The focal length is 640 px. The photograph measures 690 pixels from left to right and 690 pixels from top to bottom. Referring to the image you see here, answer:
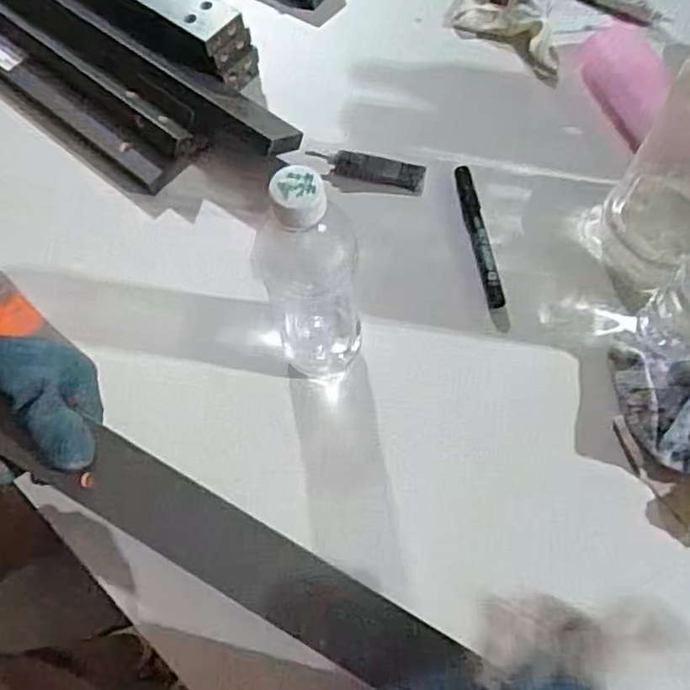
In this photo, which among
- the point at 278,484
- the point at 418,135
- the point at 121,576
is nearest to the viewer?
the point at 121,576

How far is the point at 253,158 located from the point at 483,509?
1.216 ft

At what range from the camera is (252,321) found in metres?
0.550

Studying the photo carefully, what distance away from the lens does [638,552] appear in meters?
0.468

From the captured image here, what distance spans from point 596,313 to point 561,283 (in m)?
0.039

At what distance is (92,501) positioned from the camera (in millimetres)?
416

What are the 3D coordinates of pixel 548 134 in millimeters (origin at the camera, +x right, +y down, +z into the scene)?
(202, -210, 632)

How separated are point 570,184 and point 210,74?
0.365 metres

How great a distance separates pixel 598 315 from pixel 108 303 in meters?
0.433

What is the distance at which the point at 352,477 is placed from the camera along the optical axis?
1.694 feet

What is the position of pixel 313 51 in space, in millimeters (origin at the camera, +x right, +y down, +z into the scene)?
(-35, -323, 700)

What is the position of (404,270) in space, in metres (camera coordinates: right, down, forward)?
(0.055, -0.069, 0.587)

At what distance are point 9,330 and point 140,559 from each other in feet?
0.637

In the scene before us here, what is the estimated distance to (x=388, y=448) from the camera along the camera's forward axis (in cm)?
51.5

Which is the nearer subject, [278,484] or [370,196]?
[278,484]

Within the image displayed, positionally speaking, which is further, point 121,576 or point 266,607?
point 121,576

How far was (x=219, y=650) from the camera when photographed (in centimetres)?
44.7

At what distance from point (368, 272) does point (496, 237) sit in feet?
0.394

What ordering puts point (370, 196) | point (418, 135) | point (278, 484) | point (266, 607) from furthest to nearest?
point (418, 135) → point (370, 196) → point (278, 484) → point (266, 607)

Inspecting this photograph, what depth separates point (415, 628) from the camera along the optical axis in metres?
0.403

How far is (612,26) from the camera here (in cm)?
67.6

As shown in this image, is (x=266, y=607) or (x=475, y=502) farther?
(x=475, y=502)

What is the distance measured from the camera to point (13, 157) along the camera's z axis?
2.122ft
